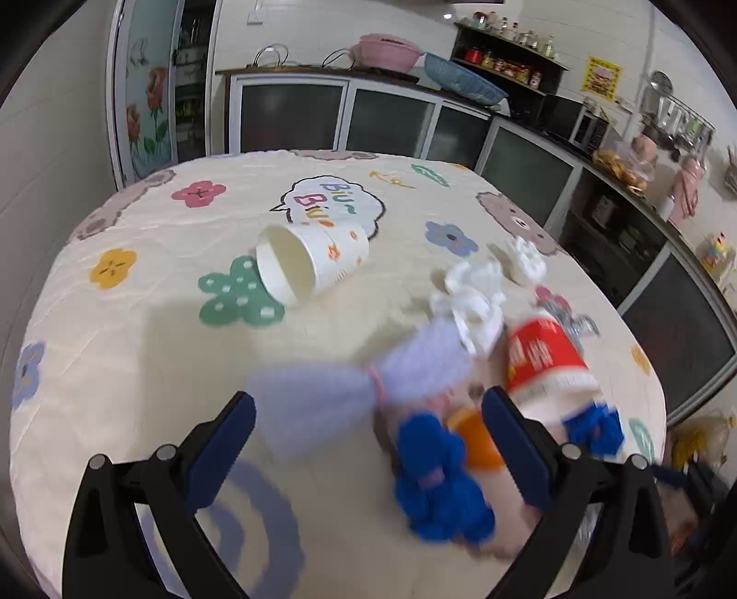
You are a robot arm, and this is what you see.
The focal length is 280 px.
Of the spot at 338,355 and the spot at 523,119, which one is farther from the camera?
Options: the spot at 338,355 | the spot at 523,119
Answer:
the spot at 523,119
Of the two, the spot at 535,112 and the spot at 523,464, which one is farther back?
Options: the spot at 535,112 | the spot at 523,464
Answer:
the spot at 535,112
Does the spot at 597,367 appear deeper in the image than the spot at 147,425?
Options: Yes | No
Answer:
Yes
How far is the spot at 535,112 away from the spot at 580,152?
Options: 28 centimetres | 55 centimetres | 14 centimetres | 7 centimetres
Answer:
55 centimetres
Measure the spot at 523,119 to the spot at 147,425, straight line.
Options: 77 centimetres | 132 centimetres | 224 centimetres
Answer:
224 centimetres
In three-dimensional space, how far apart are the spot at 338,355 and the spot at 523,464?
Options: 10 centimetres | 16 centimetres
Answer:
16 centimetres
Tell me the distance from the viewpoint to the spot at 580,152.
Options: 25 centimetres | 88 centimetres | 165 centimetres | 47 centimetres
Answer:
88 centimetres
